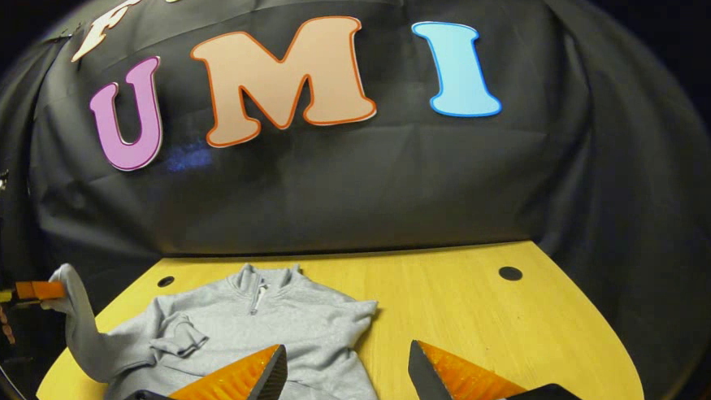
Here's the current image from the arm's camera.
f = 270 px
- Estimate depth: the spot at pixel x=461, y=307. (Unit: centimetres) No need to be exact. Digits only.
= 42
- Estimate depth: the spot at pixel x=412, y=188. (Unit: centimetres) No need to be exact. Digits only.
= 58
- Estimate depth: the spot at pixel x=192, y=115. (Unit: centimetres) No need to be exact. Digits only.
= 51
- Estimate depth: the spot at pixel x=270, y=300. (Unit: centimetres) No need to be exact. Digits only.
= 47
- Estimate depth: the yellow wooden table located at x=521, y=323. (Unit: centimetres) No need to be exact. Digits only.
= 34
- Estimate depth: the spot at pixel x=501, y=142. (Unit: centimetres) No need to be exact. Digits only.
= 54
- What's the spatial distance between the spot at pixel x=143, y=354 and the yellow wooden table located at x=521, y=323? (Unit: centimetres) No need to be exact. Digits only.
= 71
